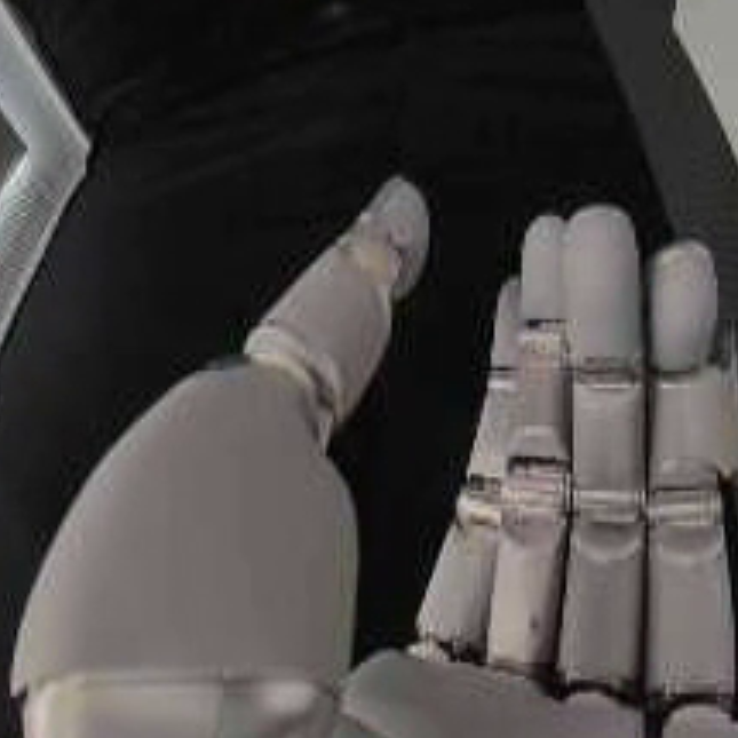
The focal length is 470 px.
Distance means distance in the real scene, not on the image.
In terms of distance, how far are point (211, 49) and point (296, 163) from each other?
560 mm

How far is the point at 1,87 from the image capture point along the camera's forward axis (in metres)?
1.20

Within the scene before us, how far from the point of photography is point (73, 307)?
3.754 ft

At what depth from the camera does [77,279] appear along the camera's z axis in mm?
1188

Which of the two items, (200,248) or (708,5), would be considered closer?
(708,5)

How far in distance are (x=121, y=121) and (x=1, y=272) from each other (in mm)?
579

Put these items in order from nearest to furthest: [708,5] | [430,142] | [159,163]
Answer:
1. [708,5]
2. [430,142]
3. [159,163]

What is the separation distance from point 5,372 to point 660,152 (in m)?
1.60

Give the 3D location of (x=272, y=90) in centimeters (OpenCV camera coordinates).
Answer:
(-26.8, -61.3, 119.3)

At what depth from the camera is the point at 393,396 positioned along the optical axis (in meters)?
0.74

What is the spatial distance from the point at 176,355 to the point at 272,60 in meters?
0.74

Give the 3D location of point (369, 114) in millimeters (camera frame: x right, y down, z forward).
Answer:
(-3, -469, 1019)

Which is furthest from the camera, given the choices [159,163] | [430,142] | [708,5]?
[159,163]

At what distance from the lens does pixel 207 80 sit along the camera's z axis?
129.4cm

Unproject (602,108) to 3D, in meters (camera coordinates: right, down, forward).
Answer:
(0.471, -0.432, 0.827)

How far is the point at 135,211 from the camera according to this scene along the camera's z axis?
120.1cm

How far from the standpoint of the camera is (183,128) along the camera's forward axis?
1284 mm

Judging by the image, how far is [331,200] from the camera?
950 mm

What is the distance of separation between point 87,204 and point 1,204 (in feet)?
1.00

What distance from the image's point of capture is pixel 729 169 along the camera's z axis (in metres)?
0.24

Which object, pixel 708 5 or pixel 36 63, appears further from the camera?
pixel 36 63

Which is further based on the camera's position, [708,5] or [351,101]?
[351,101]

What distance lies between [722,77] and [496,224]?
584mm
